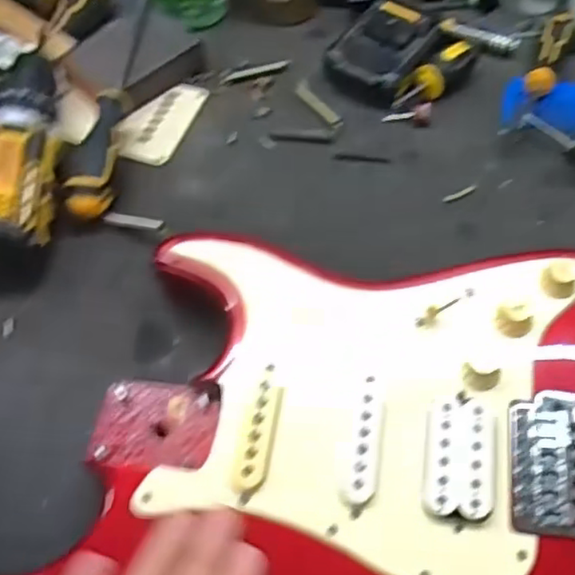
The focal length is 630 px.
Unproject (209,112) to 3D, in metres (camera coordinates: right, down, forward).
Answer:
(-0.065, -0.150, 0.561)

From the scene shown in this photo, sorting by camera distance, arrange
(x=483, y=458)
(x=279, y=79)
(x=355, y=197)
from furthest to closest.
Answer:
(x=279, y=79) → (x=355, y=197) → (x=483, y=458)

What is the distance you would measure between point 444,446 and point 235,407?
120 mm

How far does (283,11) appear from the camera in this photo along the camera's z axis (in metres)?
0.62

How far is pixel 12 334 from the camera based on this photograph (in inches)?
17.81

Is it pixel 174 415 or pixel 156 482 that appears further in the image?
pixel 174 415

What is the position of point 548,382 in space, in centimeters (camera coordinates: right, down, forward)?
(15.9, 5.8, 36.3)

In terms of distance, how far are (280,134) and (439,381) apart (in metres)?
0.27

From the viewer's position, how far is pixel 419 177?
1.689 ft

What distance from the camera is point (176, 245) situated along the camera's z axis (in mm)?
426

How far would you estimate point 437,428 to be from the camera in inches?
13.49

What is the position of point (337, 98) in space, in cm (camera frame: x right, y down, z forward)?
(4.5, -16.5, 55.7)

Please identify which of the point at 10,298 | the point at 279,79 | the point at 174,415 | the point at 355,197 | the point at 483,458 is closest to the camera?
the point at 483,458

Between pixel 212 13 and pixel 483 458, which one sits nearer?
pixel 483 458

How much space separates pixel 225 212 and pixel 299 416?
0.20 metres

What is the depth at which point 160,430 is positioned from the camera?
0.38 m

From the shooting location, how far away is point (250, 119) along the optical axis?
55.3 centimetres

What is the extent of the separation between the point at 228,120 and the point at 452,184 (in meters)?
0.20

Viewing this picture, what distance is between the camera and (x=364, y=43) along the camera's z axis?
0.56 meters

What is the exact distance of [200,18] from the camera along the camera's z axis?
24.73 inches

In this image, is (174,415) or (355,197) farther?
(355,197)

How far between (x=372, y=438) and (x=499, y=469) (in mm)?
72

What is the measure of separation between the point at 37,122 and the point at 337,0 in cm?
33.3
